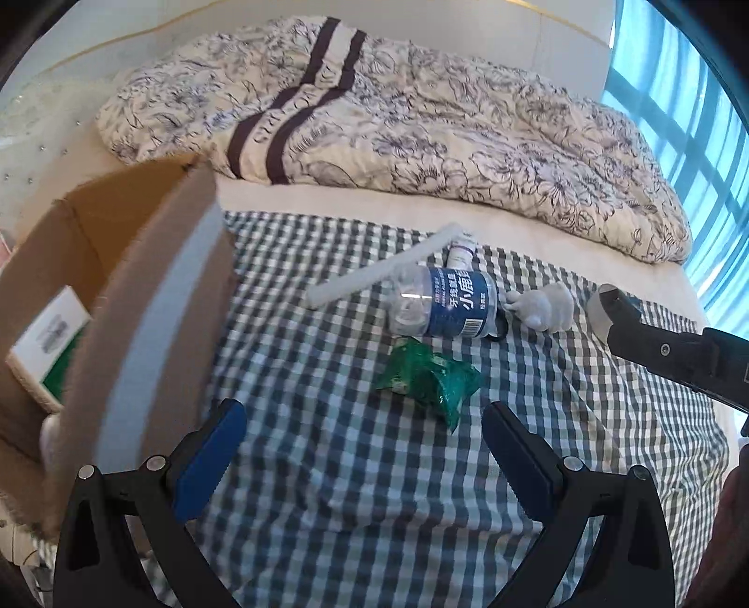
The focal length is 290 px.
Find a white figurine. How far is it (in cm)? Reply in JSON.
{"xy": [543, 304], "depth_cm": 24.7}
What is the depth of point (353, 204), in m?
0.395
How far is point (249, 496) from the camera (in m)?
0.168
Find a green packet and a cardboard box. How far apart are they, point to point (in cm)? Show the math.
Green packet: at (429, 379), depth ≈ 20.4 cm
Cardboard box: at (141, 300), depth ≈ 11.6 cm
Offset in the image plane ≈ 17.1 cm
Depth offset = 20.4 − 11.6 = 8.8 cm
Distance = √(offset in the image plane² + depth offset²) = √(17.1² + 8.8²) = 19.2 cm
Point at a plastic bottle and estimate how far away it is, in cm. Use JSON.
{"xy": [445, 304], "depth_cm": 22.1}
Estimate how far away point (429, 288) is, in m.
0.222
